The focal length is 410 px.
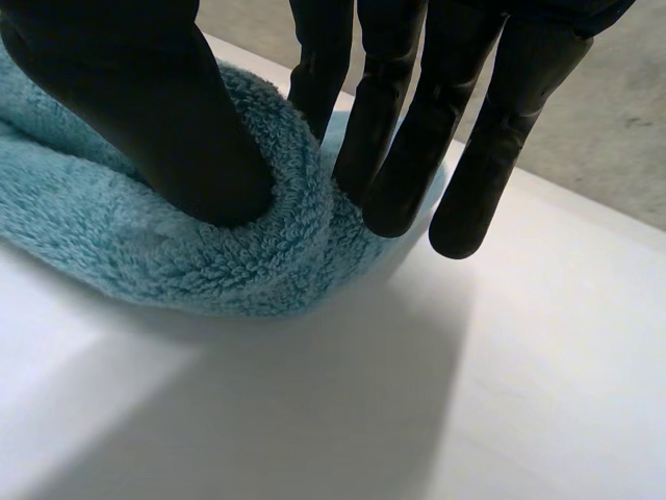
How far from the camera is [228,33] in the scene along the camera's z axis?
2.334ft

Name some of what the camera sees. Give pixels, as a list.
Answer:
- desk (416,397)
- towel (156,250)

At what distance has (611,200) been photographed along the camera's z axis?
1.817 feet

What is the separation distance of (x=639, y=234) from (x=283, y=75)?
53.7 cm

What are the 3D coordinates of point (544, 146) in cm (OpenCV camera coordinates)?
(30.0, -14.0, 56.7)

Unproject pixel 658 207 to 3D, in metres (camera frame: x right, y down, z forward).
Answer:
(0.433, -0.051, 0.535)

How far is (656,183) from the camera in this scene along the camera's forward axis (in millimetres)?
527

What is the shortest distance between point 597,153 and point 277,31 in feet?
1.700

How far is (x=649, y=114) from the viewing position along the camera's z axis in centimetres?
50.7

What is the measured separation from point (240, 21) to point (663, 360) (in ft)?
2.391

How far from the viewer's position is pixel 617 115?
520mm

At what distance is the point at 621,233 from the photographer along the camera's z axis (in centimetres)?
45.4

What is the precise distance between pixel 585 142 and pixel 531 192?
13.0cm

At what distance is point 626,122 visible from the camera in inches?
20.44

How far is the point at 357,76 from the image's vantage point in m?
0.644
